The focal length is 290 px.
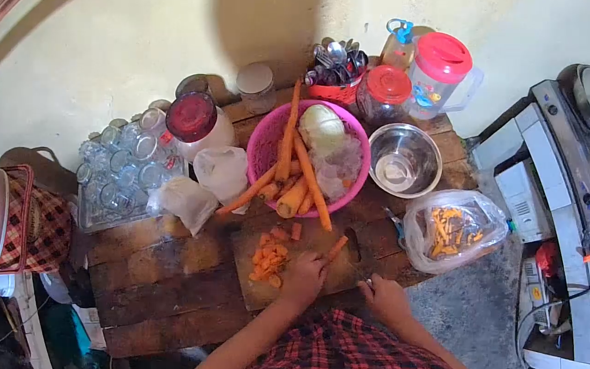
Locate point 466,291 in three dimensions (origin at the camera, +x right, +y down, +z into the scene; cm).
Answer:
(93.2, 58.0, 128.1)

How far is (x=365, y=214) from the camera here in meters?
0.635

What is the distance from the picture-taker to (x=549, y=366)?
0.876m

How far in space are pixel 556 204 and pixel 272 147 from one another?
1.242 meters

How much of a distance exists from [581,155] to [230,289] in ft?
4.729

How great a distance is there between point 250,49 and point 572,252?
1.481 meters

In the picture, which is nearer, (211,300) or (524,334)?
(211,300)

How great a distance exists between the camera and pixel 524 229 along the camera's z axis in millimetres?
1296

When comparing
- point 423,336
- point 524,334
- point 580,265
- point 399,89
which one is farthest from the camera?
point 524,334

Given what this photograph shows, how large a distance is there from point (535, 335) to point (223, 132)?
1.981m

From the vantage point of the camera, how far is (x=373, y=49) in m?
0.698

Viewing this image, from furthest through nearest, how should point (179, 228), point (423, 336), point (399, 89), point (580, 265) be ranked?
point (580, 265) > point (179, 228) > point (399, 89) > point (423, 336)

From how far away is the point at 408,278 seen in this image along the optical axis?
0.585m

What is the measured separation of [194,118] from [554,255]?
1.738m

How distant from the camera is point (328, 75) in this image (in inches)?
23.75

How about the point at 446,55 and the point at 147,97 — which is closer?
the point at 446,55

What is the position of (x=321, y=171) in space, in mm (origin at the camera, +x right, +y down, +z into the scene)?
(55, -27, 581)

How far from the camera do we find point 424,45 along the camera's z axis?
51.0 centimetres

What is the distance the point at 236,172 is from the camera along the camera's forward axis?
56.4cm

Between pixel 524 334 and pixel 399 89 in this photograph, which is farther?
pixel 524 334

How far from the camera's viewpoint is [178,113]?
52.3 cm

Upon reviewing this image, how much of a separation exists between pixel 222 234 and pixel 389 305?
392mm

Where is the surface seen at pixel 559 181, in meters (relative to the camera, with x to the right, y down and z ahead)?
(1.166, -0.048, 0.859)
